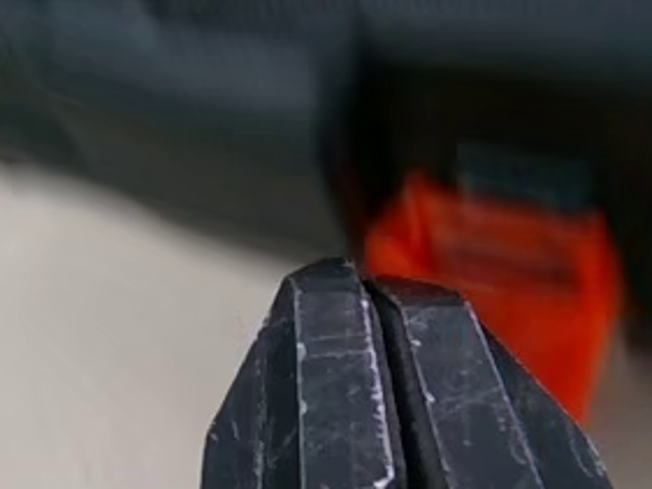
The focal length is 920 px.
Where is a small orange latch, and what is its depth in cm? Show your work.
Position in the image: (537, 272)
Edge pixels: (404, 186), (612, 333)
Size in pixels = √((612 - 404)² + (333 - 186)²) = 255 px
Actual size ≈ 2.9 cm
Depth = focal length · actual size / size in pixels = 920 · 2.9 / 255 = 10.5 cm
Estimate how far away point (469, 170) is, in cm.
9.8
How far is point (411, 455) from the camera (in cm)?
6.9
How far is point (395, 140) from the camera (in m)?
0.099
